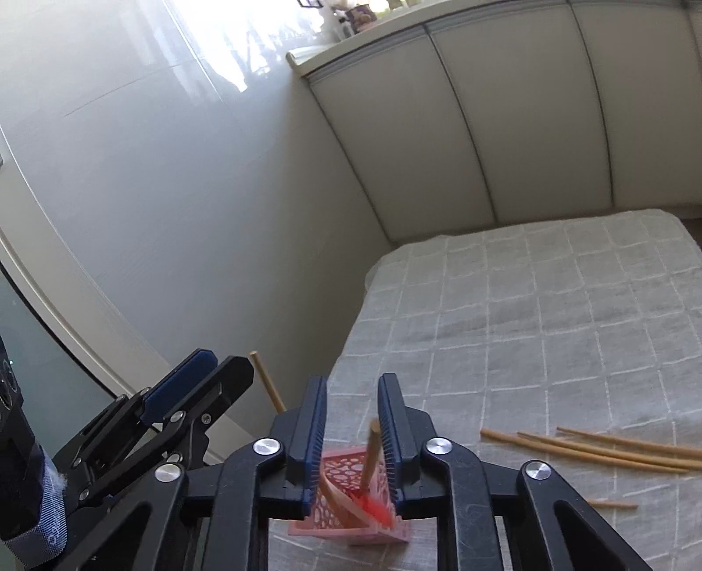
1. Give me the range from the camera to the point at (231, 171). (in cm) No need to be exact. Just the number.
61
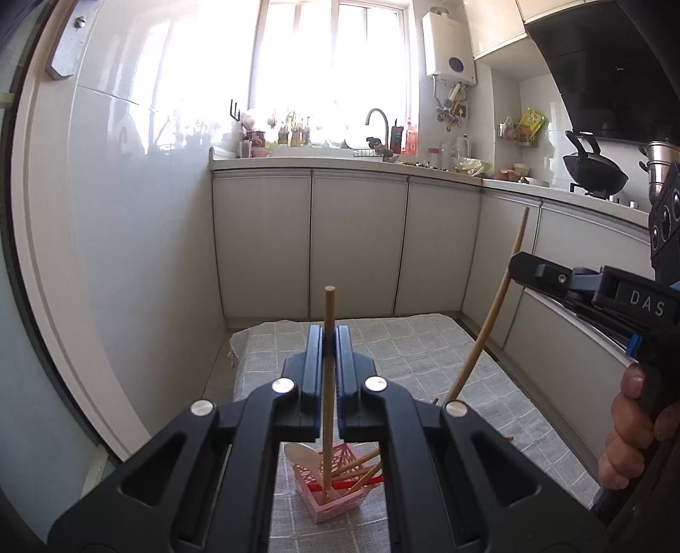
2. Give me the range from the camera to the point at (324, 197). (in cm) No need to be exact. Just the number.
99
